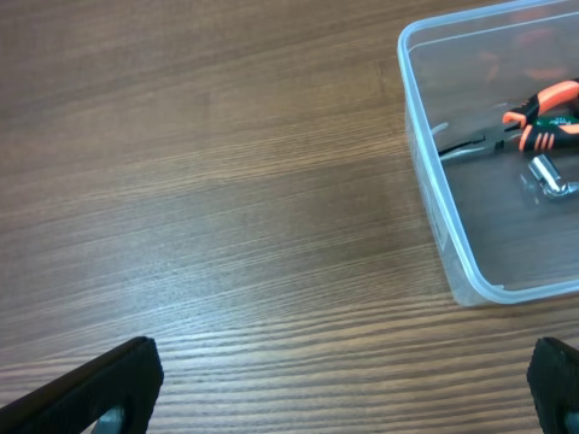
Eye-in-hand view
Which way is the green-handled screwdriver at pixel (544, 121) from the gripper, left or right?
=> Right.
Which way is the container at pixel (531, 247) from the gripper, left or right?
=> Right.
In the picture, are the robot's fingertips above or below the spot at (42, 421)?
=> Above.
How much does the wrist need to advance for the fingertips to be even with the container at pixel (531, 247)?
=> About 18.2 centimeters.
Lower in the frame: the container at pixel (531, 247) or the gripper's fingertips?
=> The gripper's fingertips.
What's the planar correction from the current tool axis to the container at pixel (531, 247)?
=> 13.7 centimeters to the right, 7.6 centimeters down.
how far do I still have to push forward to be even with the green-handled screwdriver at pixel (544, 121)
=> About 24.3 centimeters.
